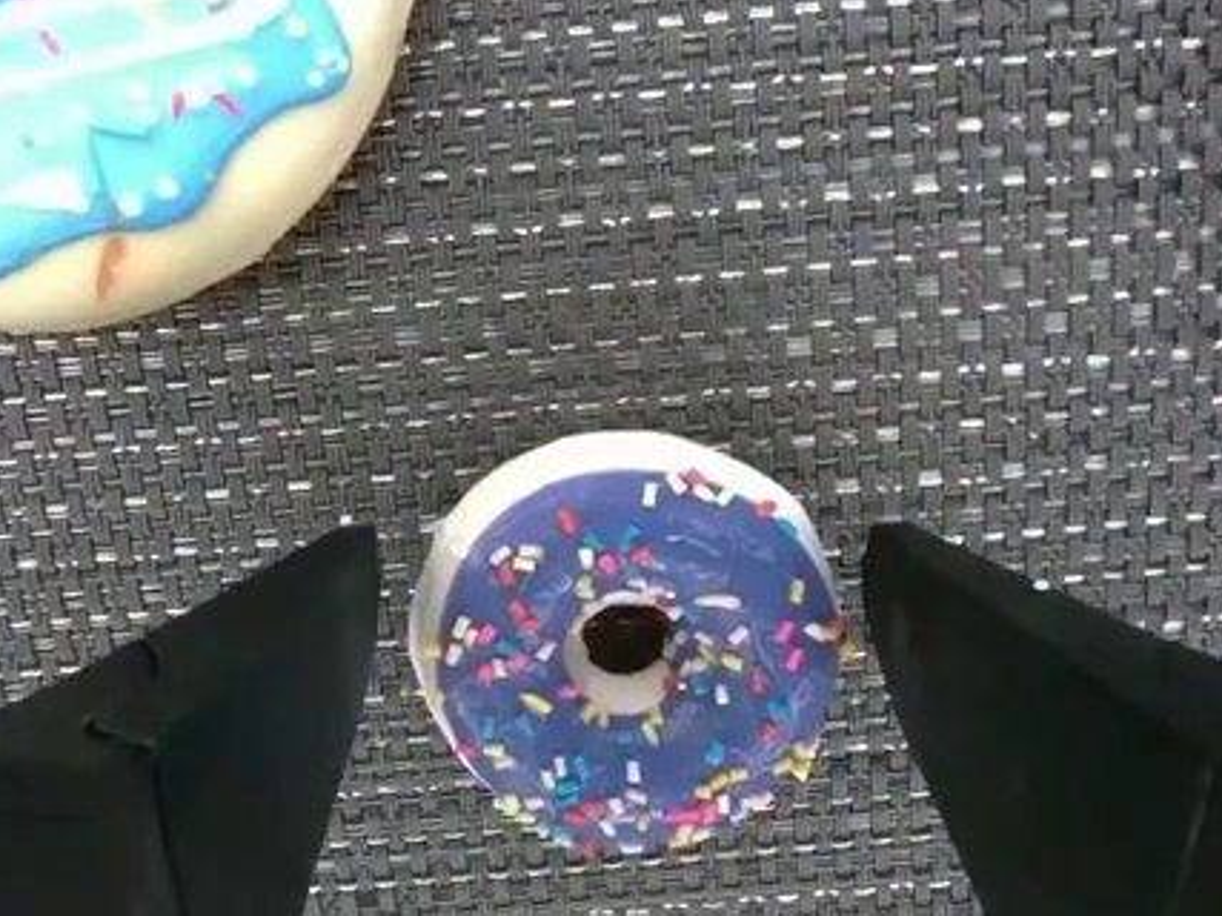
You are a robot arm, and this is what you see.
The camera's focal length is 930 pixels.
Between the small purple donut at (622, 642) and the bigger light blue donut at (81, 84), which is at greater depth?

small purple donut

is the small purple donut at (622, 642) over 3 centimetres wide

yes

